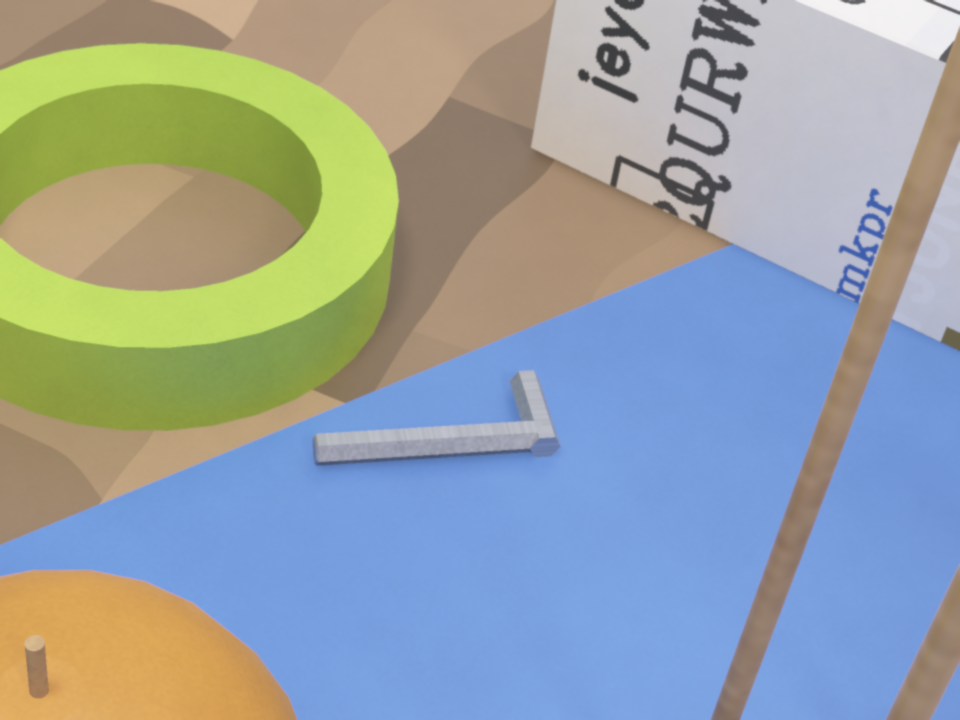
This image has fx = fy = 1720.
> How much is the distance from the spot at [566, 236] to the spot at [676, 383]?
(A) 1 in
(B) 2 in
B
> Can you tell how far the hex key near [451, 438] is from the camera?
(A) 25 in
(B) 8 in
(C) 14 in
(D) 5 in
C
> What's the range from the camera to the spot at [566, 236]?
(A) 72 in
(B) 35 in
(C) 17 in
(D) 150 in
C
